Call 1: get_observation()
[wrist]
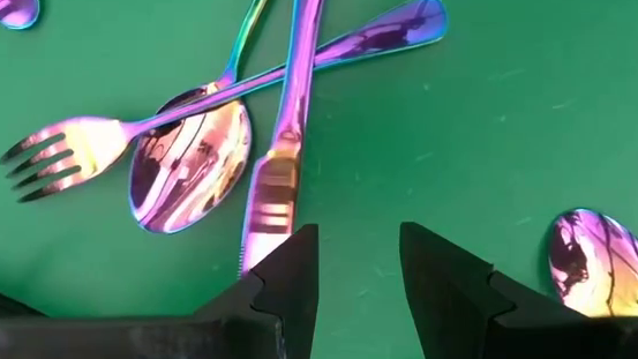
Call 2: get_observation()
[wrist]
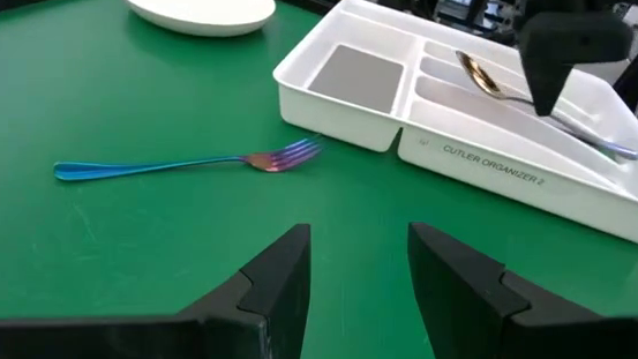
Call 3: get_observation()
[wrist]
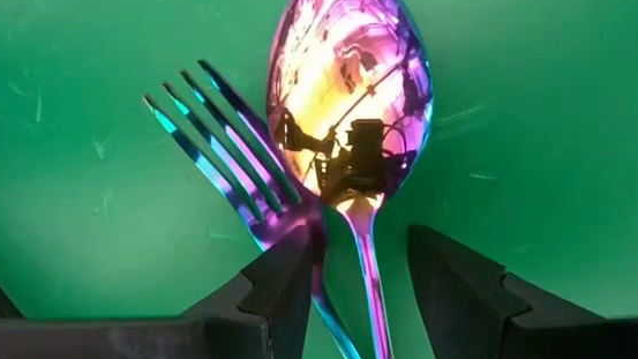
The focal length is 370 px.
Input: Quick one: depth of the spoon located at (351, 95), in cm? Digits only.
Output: 8.5
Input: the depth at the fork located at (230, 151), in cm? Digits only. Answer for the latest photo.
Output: 11.2
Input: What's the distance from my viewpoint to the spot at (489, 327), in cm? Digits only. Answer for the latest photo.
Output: 6.2
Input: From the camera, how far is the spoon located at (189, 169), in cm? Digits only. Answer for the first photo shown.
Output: 16.3
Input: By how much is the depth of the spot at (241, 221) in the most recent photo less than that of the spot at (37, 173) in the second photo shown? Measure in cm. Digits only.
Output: 14.9
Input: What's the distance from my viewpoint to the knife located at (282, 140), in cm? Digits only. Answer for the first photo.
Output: 16.5
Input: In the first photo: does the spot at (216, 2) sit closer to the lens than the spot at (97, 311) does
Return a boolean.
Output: true
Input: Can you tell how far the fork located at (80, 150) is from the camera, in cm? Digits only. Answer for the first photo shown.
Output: 15.9
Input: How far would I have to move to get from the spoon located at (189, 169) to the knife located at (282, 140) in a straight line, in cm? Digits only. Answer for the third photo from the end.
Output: 4.2
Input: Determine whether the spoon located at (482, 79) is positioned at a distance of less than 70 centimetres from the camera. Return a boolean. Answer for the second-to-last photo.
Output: true
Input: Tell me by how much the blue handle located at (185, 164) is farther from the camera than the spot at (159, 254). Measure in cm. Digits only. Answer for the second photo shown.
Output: 5.8
